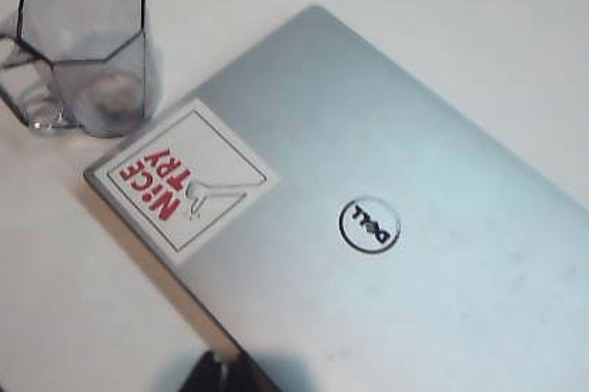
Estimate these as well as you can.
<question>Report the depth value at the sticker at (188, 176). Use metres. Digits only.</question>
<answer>0.438</answer>
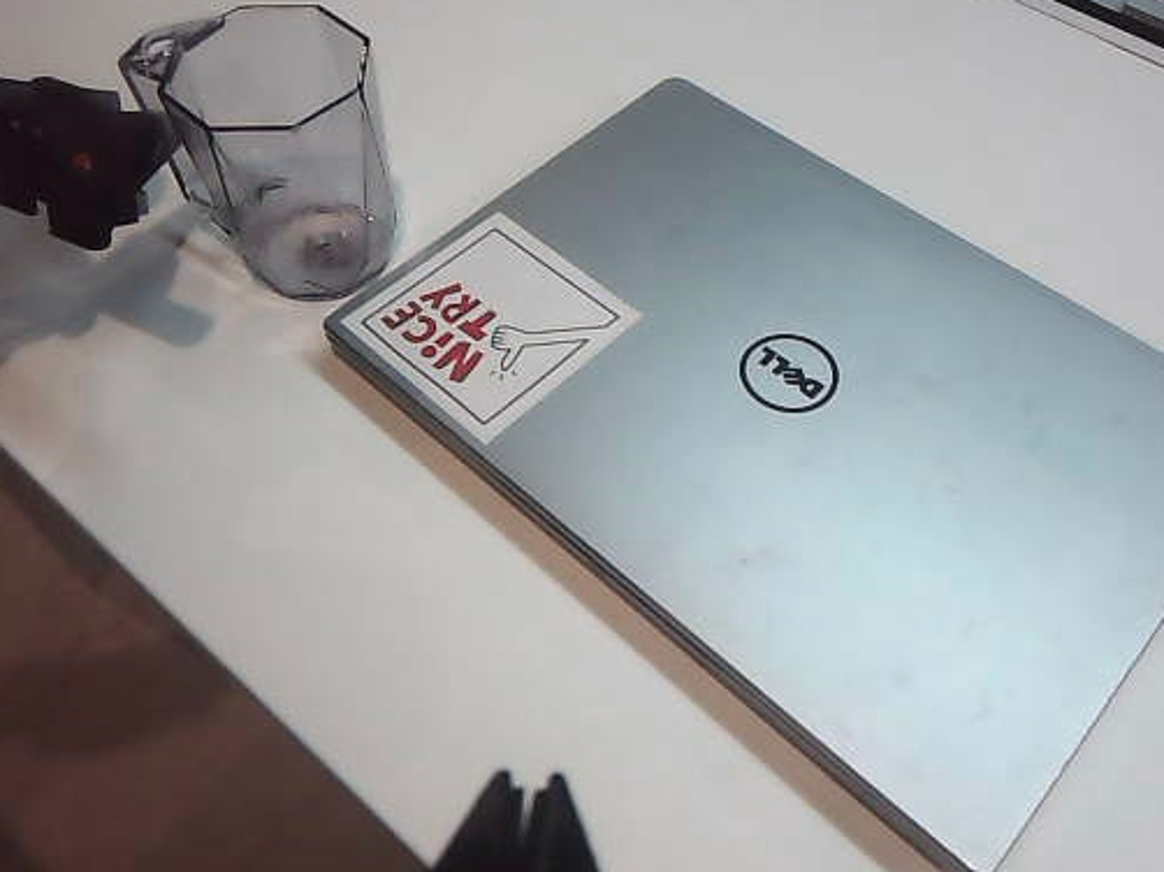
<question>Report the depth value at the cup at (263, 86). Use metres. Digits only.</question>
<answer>0.446</answer>
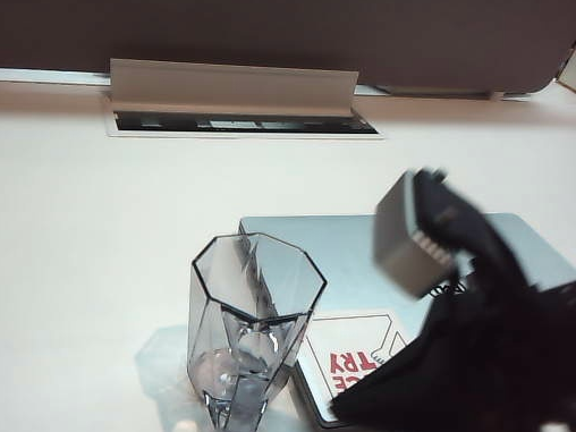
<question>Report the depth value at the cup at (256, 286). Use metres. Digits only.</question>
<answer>0.351</answer>
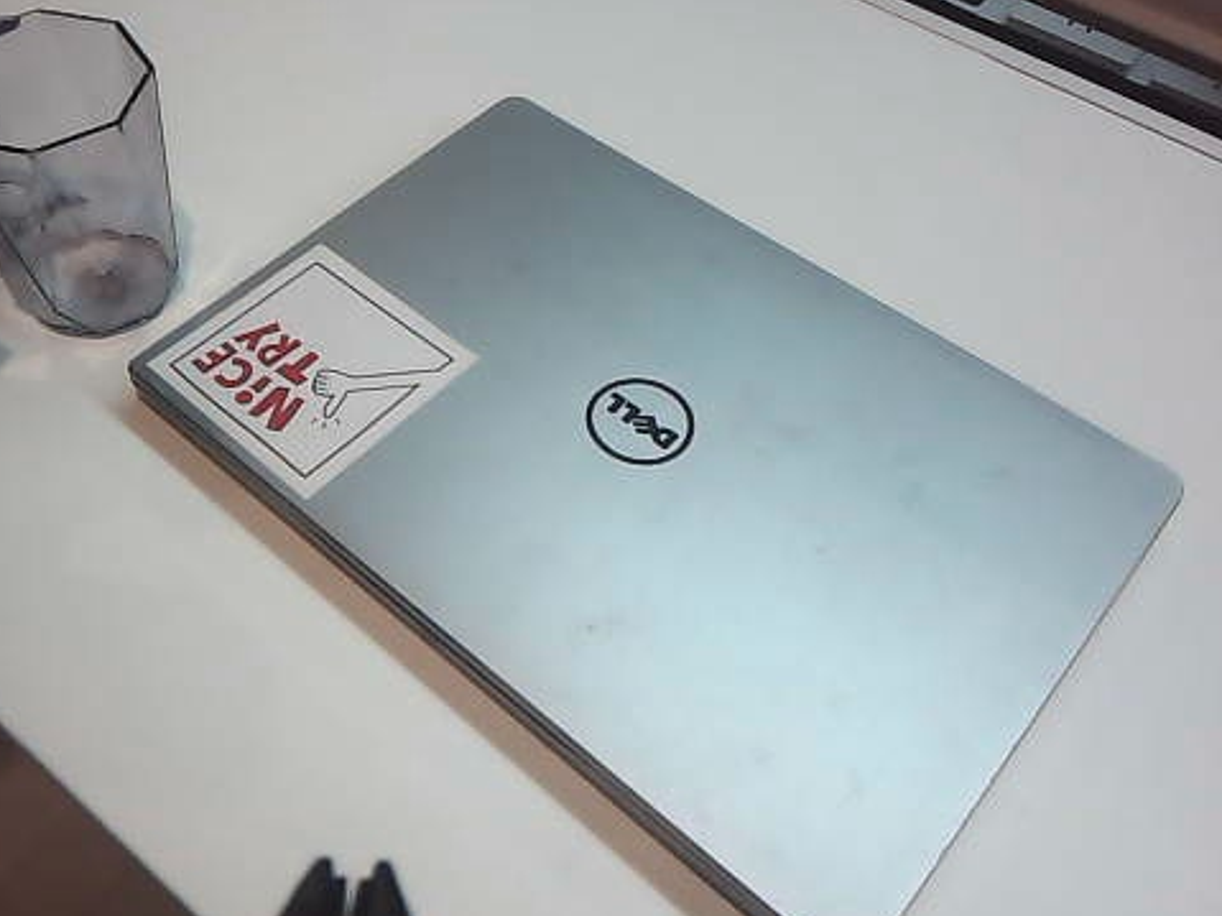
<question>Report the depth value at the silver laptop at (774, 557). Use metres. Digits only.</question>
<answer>0.396</answer>
